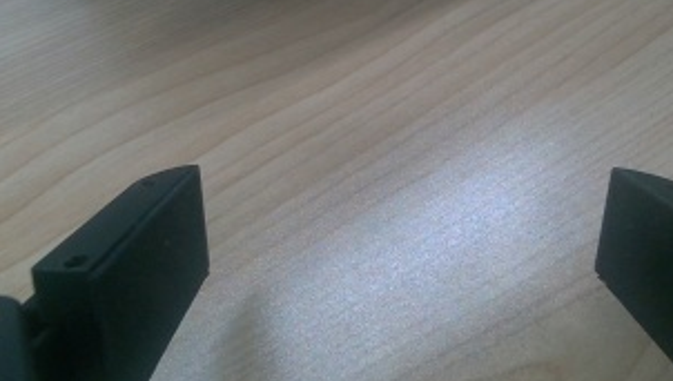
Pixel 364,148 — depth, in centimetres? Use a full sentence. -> The z-distance from the camera to pixel 364,148 is 13.2 centimetres.
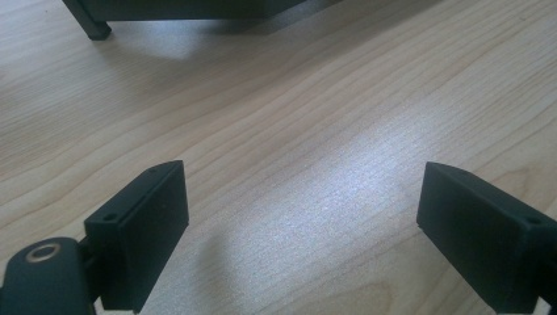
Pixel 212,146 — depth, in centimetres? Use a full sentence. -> The z-distance from the camera to pixel 212,146 is 13.3 centimetres.
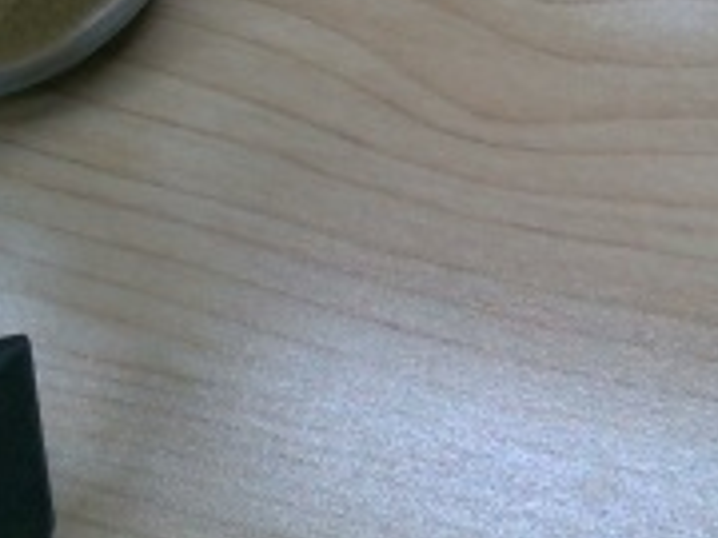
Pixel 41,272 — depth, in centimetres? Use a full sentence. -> The z-distance from the camera to pixel 41,272 is 15.2 centimetres.
